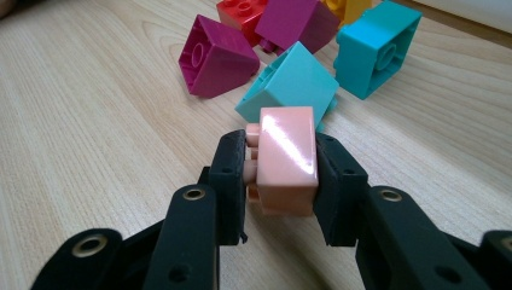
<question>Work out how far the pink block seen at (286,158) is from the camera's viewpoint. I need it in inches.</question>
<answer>3.1in.</answer>
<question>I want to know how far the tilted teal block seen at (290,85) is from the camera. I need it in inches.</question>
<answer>4.3in.</answer>
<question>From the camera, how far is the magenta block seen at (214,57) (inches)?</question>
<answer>5.1in.</answer>
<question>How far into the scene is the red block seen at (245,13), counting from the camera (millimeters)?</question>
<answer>155mm.</answer>
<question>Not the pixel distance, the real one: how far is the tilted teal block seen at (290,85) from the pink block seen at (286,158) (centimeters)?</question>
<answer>4.3cm.</answer>
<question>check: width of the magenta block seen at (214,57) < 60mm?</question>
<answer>Yes.</answer>
